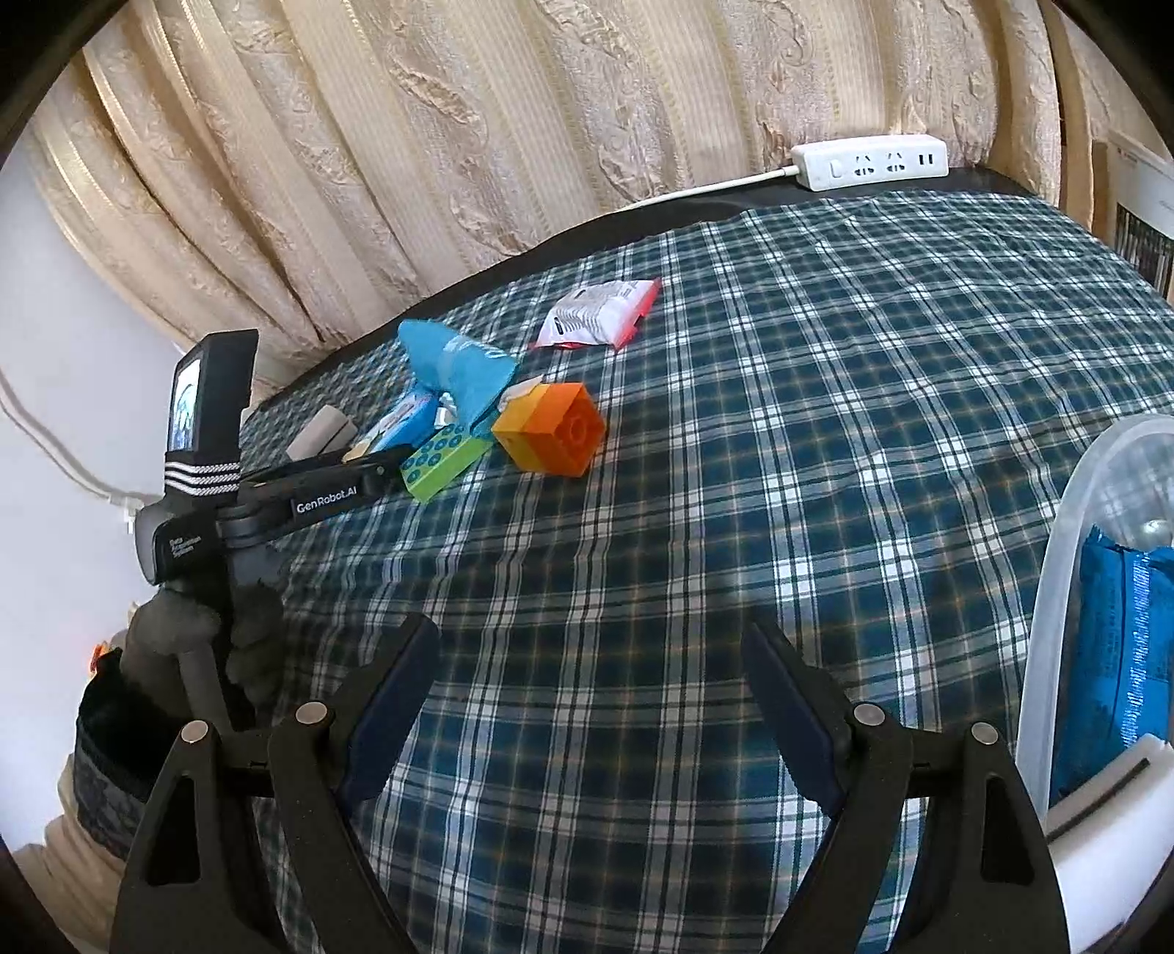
the orange block at (555, 430)_width ... 5.3 cm
the orange block at (555, 430) → the white power strip at (870, 162) length ... 42.1 cm
the white power strip at (870, 162) z distance from camera ... 28.0 cm
depth of the orange block at (555, 430) ... 19.1 cm
